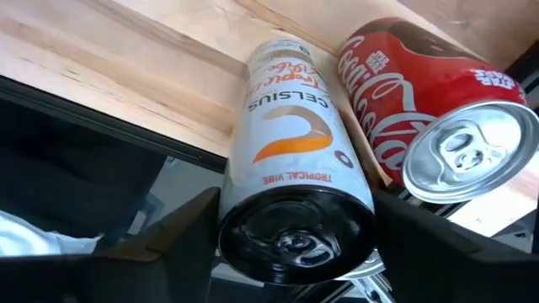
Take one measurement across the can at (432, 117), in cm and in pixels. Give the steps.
Real size ≈ 12.3 cm
Edge pixels: (339, 59), (518, 171)
Apparent size = sqrt((518 - 339)^2 + (171 - 59)^2) = 211 px
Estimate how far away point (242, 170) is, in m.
0.094
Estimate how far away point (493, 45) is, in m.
0.205
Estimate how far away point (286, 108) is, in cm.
11.2
